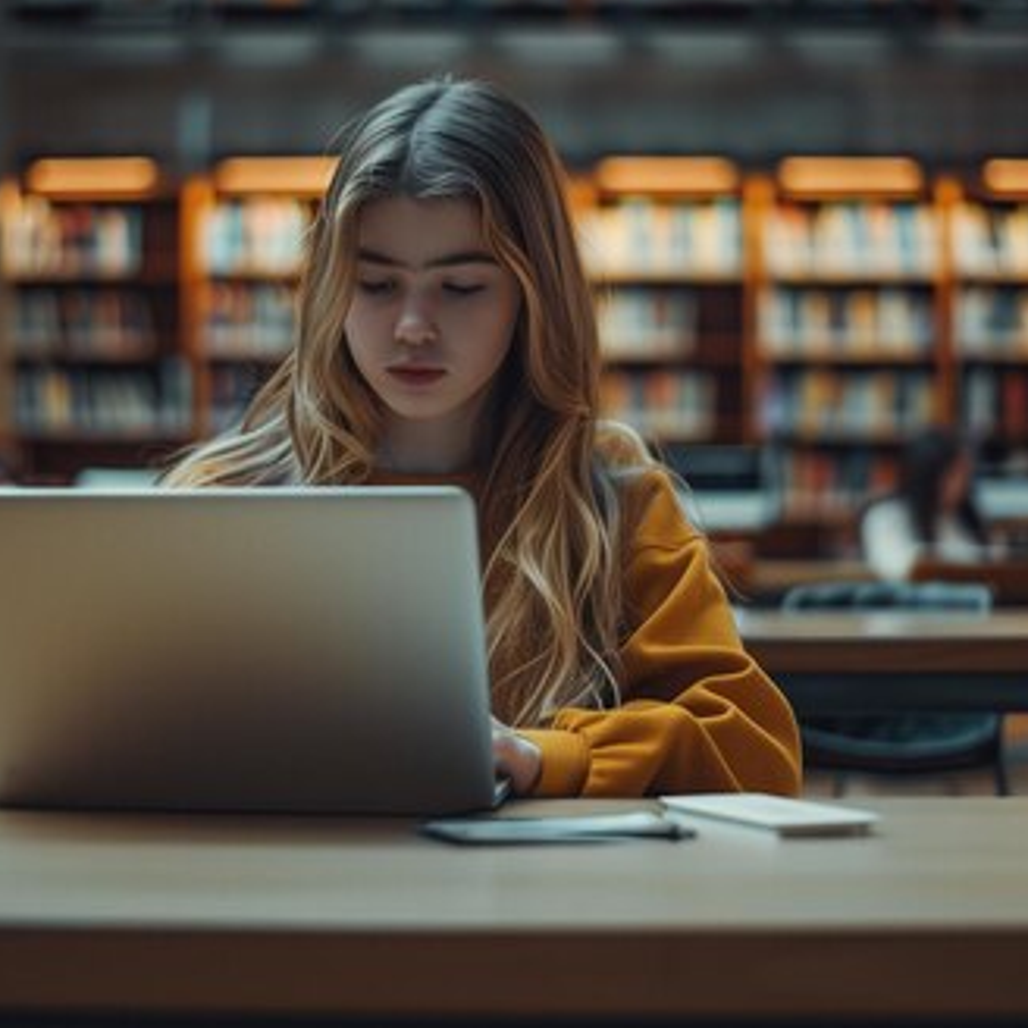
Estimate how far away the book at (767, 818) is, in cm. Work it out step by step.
Endpoints: (659, 800), (873, 828)
Real size ~ 12.6 cm
Size in pixels = sqrt((873 - 659)**2 + (828 - 800)**2) = 216 px
Focal length ~ 2350 px
Depth = focal length * real size / size in pixels = 2350 * 12.6 / 216 = 137.1 cm
